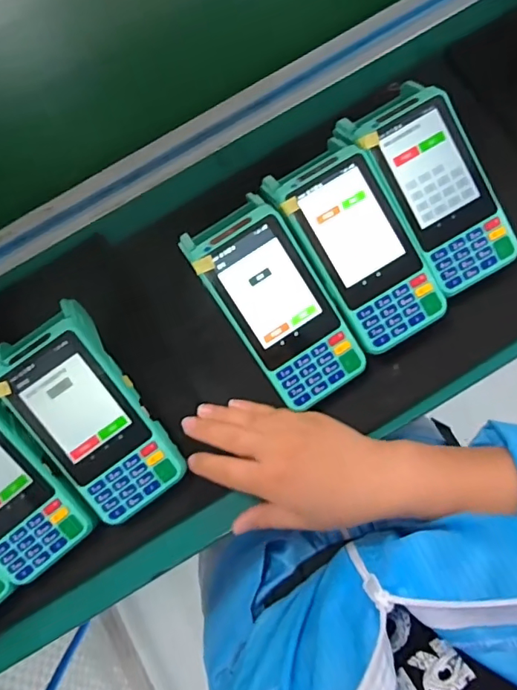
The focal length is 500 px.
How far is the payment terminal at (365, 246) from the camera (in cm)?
39.3
